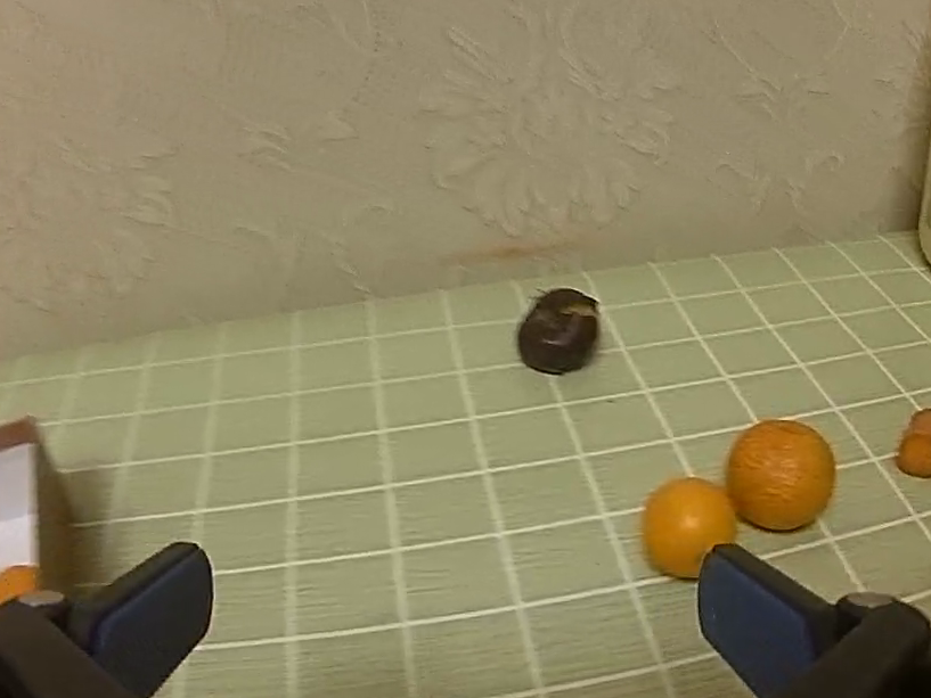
Query: Suppose the dark brown fruit at column 561, row 330 gets carried past the small oblong orange fruit at column 928, row 442 to its far side. Would it go left or right across the image?
Result: right
Query: Should I advise someone starting from the small oblong orange fruit at column 928, row 442 to search to the right in the image for the dark brown fruit at column 561, row 330?
Result: no
